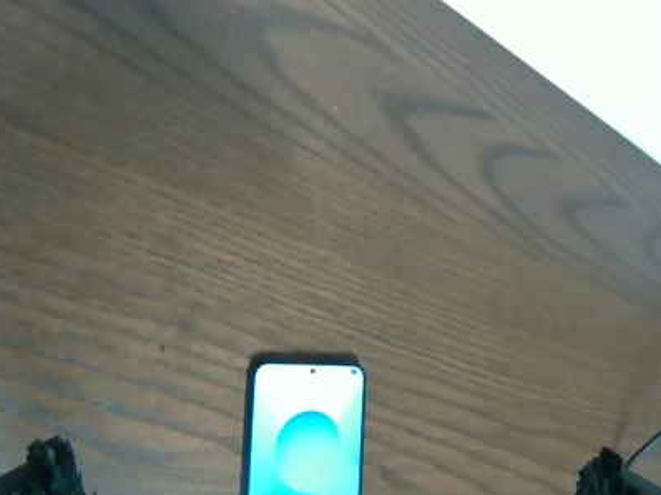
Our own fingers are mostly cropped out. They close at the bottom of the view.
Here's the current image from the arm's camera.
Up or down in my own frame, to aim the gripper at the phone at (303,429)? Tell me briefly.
You'd move down.
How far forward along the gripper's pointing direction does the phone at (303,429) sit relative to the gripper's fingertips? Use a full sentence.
The forward distance from the fingertips along the tool axis to the phone at (303,429) is 17.0 centimetres.
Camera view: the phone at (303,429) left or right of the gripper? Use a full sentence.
The lateral correction needed for the phone at (303,429) is to the left.
